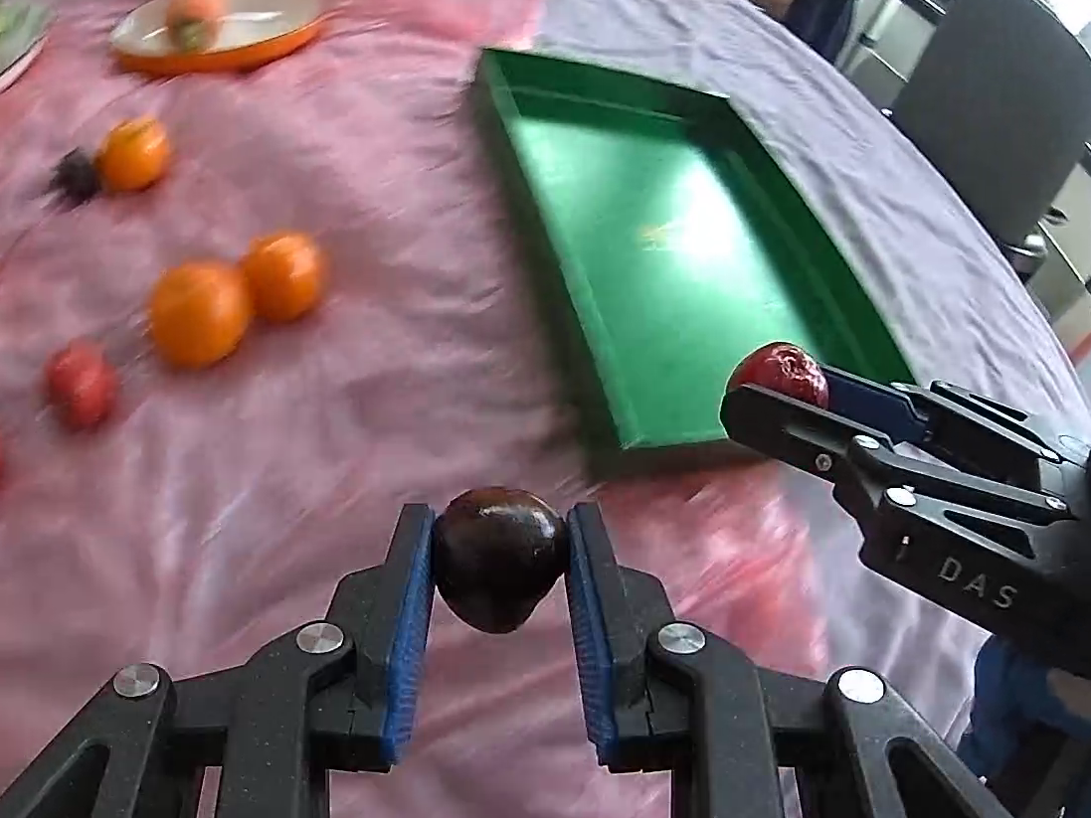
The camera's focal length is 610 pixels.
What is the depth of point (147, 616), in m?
0.17
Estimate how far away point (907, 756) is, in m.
0.05
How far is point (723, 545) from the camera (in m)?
0.23
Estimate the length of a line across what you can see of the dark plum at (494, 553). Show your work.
True span: about 2.7 cm
Edges: (449, 608), (539, 499)
Span in pixels = sqrt((539 - 449)^2 + (608 - 499)^2) = 141 px
